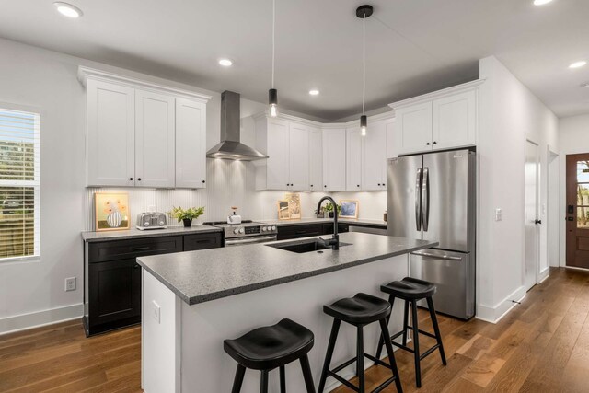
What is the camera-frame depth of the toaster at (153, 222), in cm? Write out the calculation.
Edges: (136, 220), (167, 220)
Real size across the line of sight ≈ 35.7 cm
Apparent size = 167 - 136 = 31 px
Focal length ≈ 300 px
Depth = focal length × real size / apparent size = 300 × 35.7 / 31 = 345.5 cm
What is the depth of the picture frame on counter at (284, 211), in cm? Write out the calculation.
Edges: (284, 200), (284, 220)
Real size across the line of sight ≈ 32.9 cm
Apparent size = 220 - 200 = 20 px
Depth = focal length × real size / apparent size = 300 × 32.9 / 20 = 493.5 cm
